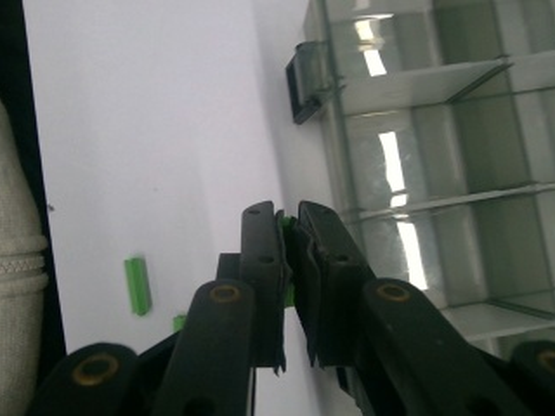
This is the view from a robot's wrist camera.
Operator: For the log: distance between the surface at <460, 71> and the surface at <115, 285>?
Robot: 16.6 centimetres
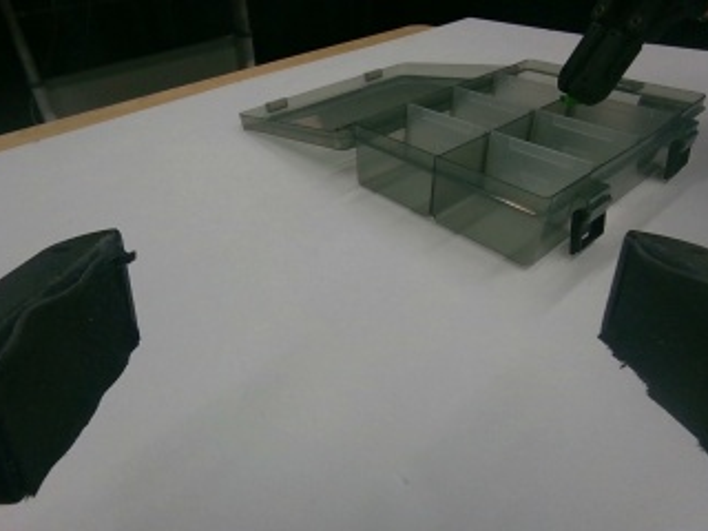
Operator: For the log: distance between the surface at <56, 182> and the surface at <392, 60>?
Robot: 39.2 centimetres
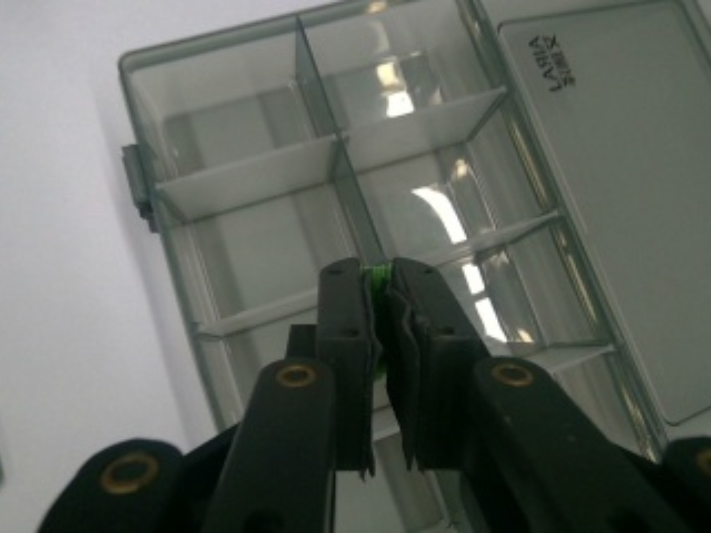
Operator: For the log: distance between the box at <232, 176> and the surface at <501, 76>?
Robot: 10.7 centimetres
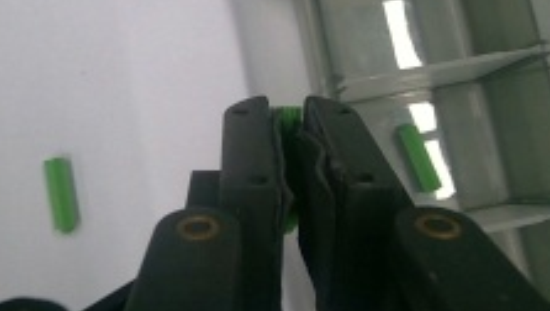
Operator: For the log: distance between the surface at <72, 8> and the surface at <410, 30>?
Robot: 12.6 centimetres
